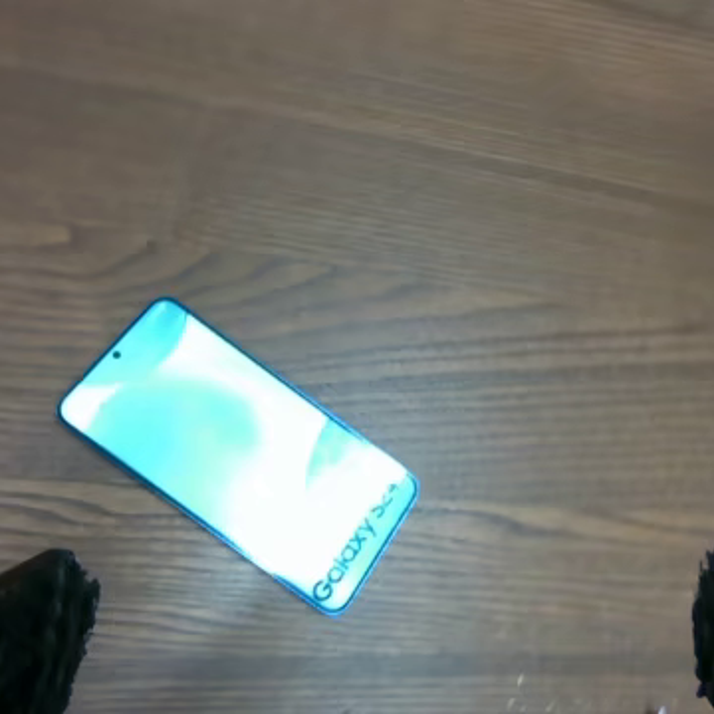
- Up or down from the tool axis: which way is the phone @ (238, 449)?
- To aim directly at the phone @ (238, 449), the end effector must shift, in its own frame, down.
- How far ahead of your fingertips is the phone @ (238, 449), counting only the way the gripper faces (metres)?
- For the fingertips to be even with the phone @ (238, 449), the arm must advance 0.176 m.
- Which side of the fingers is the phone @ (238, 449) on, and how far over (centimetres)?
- The left/right displacement of the phone @ (238, 449) relative to the tool tip is 7.4 cm to the left.
